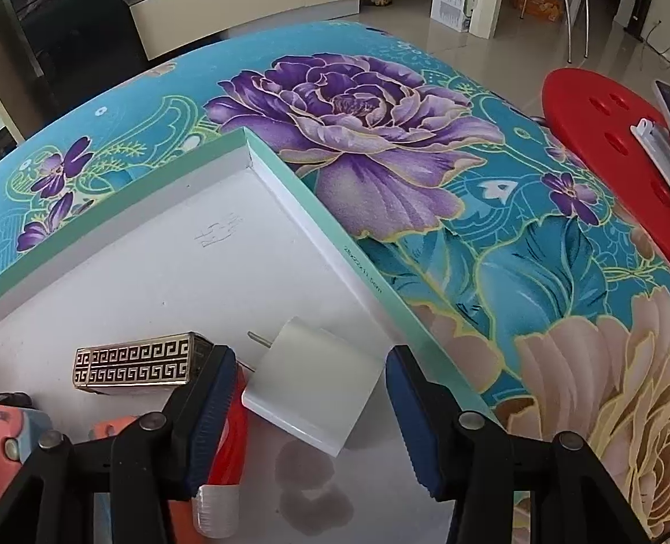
Determine the distance from the point at x=197, y=7 to the point at x=493, y=145. Measure in m.
About 1.194 m

Which of the point at x=485, y=300 and the point at x=493, y=145 is the camera farther from?
The point at x=493, y=145

How far from the camera would you say the point at x=197, y=7 is? Measure in m.
About 0.888 m

Which is farther away in this picture, the point at x=556, y=260 or the point at x=509, y=114?
The point at x=509, y=114

Let me check the distance from the point at x=233, y=156 to the point at x=485, y=300. Measure in m.
About 0.166 m

Tell me the distance from the camera to the point at x=131, y=142. Measure in m.
About 0.232 m

How far is the point at x=509, y=114 to the point at x=556, y=260? Measure in m.
About 0.138 m

